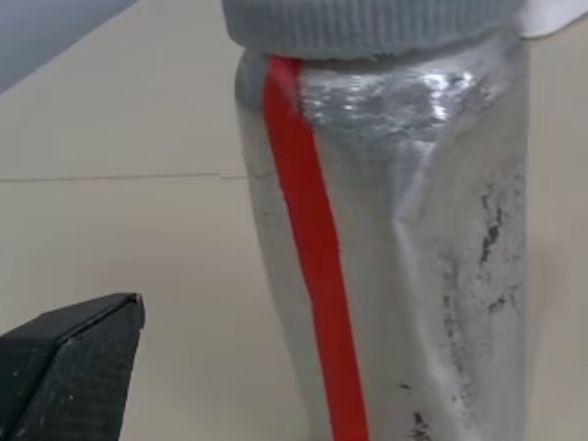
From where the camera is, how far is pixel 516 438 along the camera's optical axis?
0.155 metres

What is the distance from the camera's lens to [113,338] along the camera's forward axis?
3.61 inches

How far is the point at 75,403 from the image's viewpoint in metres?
0.076

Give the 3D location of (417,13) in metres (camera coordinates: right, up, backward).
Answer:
(0.018, 0.029, -0.102)

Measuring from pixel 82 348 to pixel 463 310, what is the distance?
7.1 cm

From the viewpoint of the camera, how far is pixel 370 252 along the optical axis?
0.117 meters

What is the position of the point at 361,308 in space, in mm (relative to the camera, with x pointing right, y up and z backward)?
(12, -15, -124)

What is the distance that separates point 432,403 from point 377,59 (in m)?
0.066

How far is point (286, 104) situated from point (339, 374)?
0.177 ft

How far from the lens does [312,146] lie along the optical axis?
4.33 inches

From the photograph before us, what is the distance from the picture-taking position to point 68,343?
77 mm

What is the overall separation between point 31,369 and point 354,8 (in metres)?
0.064

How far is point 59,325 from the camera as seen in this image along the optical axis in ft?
0.272

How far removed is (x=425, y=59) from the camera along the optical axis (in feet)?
0.346

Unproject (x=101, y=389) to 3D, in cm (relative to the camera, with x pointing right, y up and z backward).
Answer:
(-2.3, -2.0, -8.5)

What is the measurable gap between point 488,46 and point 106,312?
2.67 inches

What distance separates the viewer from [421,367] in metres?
0.129
